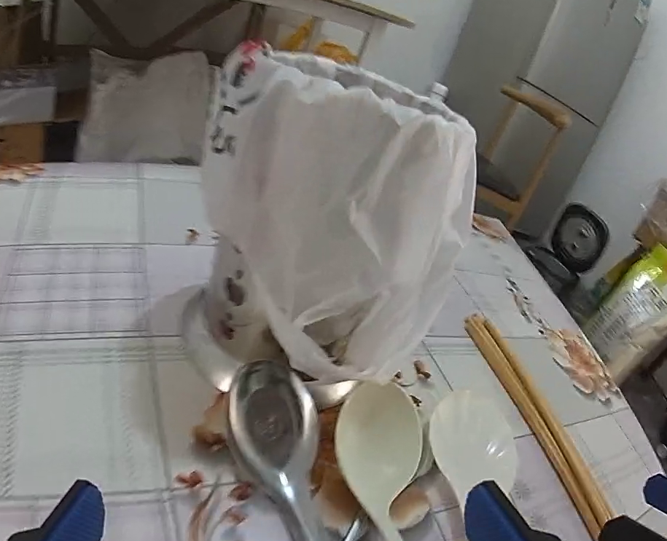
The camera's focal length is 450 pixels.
**Along the viewing direction, how far away is the spot at (244, 461) (inches)?**
7.3

**How far is the spot at (199, 126) from me, looking through this camera (inches)?**
53.9

**distance camera the spot at (20, 274)
(in inches)**
9.7

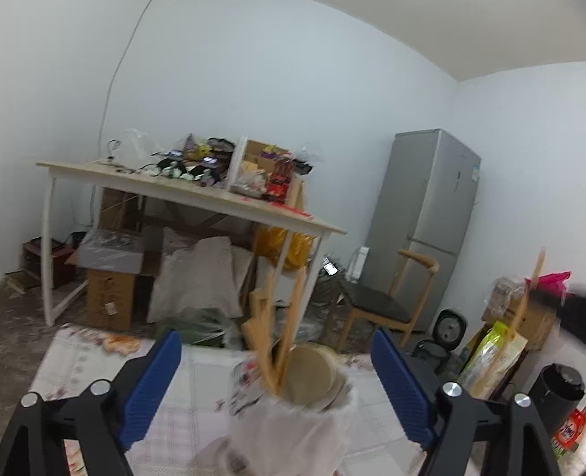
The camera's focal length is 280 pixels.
**Along the viewing direction, how far away is the spot at (354, 184) (inches)?**
92.9

**How far is the spot at (343, 99) from me, looking through this camera (inches)?**
86.5

**distance camera the spot at (449, 301)
(in inches)**
82.2

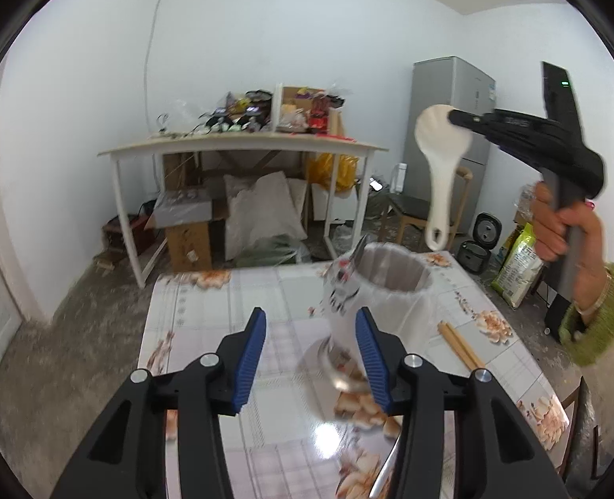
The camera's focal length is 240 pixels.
**Along the viewing direction, how far away is the spot at (160, 439) (inches)?**
2.0

**How far is the spot at (187, 165) from me, looking through this camera (inches)?**
60.2

**distance camera the spot at (339, 315)
(in inches)**
9.3

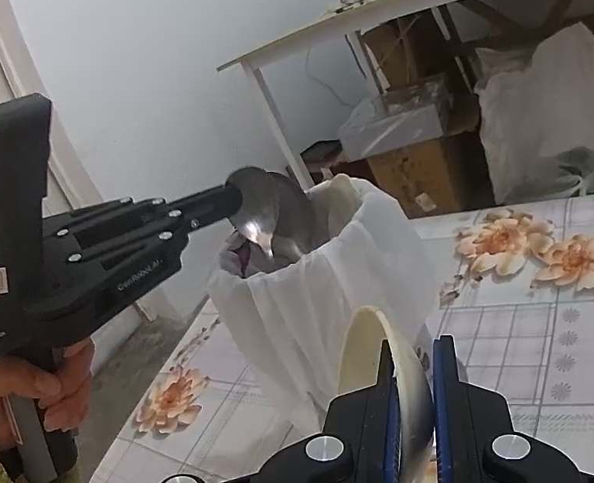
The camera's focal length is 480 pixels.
**Along the viewing direction, how far away is the spot at (71, 265) (inches)?**
8.4

**How far is the spot at (484, 425) from me, looking through this camera (inches)?**
3.2

**distance camera the spot at (554, 177)
(in inches)**
38.3

